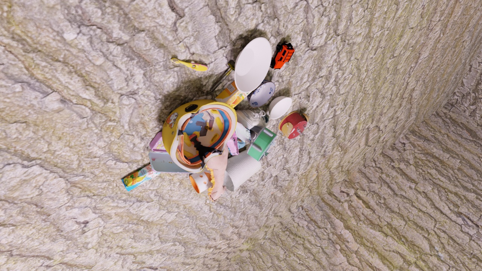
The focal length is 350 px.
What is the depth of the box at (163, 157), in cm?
117.7
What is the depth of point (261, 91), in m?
1.19
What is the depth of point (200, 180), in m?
1.36
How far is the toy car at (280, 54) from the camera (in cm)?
114.3
